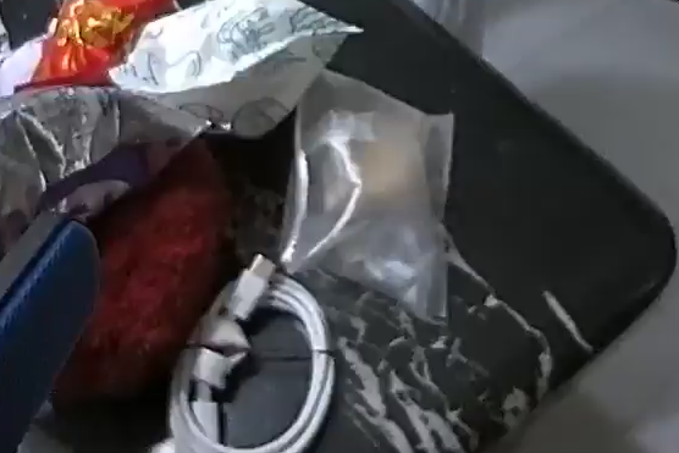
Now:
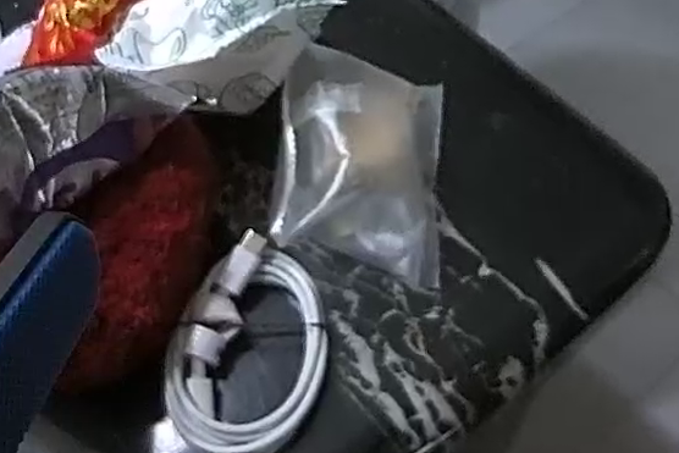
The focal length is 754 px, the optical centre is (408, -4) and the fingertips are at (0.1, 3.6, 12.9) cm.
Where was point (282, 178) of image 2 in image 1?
[294, 205]
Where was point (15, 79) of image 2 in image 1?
[29, 99]
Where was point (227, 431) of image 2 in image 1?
out of view
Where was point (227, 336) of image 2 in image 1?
[234, 360]
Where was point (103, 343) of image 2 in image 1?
[115, 364]
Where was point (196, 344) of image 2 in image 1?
[202, 368]
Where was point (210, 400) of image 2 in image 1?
[215, 424]
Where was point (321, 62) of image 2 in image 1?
[335, 90]
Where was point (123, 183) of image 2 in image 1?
[136, 206]
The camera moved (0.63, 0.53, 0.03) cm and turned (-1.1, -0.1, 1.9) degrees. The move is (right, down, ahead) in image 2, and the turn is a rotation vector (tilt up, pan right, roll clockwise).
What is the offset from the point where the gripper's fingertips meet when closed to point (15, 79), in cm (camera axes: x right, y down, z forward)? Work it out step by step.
Match in image 1: (29, 99)
Lens distortion: too large to triangulate
Estimated depth ≈ 19.8 cm
Right of the camera ≈ -11.5 cm
Down from the camera ≈ 2.5 cm
From the fingertips = (right, down, depth) − fingertips = (-11.5, 2.5, 19.8) − (0.1, 3.6, 12.9) = (-11.6, -1.1, 6.9) cm
Between the fingers? no
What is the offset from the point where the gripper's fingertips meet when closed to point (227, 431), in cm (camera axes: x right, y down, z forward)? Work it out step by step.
Match in image 1: out of view, so can't triangulate
Estimated depth ≈ 19.8 cm
Right of the camera ≈ -5.5 cm
Down from the camera ≈ 13.3 cm
From the fingertips = (right, down, depth) − fingertips = (-5.5, 13.3, 19.8) − (0.1, 3.6, 12.9) = (-5.6, 9.7, 6.9) cm
Between the fingers? no
